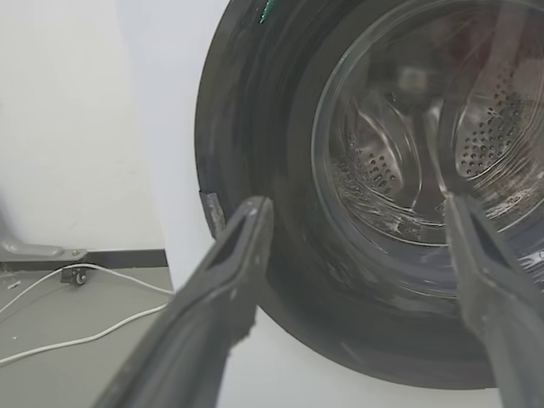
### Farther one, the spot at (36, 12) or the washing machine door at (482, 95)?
The spot at (36, 12).

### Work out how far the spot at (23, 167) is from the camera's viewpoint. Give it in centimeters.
It's roughly 116.6 cm from the lens.

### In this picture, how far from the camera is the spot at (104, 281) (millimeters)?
Close to 1212 mm.

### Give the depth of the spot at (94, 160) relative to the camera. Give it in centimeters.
It's 112.7 cm away.

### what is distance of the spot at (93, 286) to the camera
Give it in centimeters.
119.6 cm or so.

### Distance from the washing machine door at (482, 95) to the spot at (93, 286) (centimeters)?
It comes to 105.8 cm.

